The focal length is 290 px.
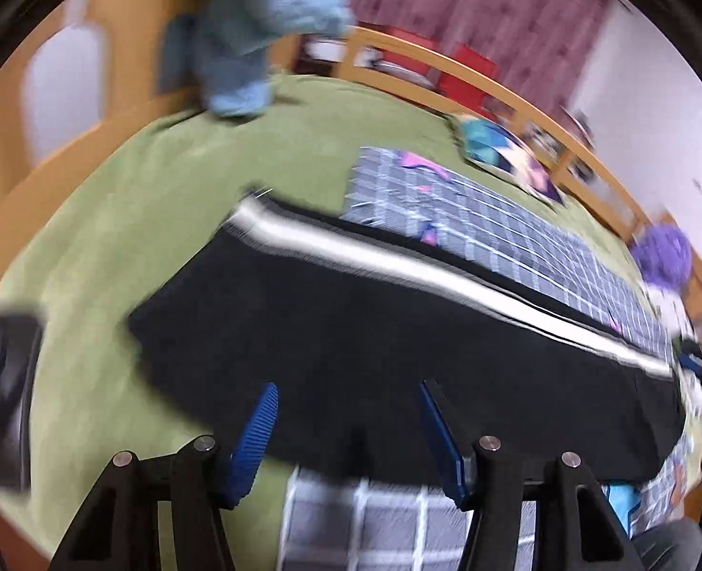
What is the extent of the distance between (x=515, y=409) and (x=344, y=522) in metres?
0.173

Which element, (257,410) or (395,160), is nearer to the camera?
(257,410)

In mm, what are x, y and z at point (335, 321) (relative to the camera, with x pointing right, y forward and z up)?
(-11, 213, -26)

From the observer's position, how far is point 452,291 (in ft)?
0.901

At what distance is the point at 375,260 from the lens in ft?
0.864

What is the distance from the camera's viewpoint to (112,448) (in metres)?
0.107

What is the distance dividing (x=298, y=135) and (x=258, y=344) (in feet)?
1.334

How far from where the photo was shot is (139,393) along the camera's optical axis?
0.135m

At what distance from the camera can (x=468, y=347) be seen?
0.772 ft

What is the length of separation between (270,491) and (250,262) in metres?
0.161

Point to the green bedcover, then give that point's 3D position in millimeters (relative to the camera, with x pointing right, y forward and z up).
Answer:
[160,209], at (-193, 248, 83)

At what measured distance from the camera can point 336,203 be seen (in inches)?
13.29

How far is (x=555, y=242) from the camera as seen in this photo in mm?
525

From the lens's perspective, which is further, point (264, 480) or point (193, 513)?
point (264, 480)

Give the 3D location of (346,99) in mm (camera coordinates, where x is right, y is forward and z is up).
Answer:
(-9, 723, 536)

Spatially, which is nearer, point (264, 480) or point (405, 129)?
point (264, 480)

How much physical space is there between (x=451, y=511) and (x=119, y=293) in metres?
0.287

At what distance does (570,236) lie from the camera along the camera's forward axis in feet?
1.918
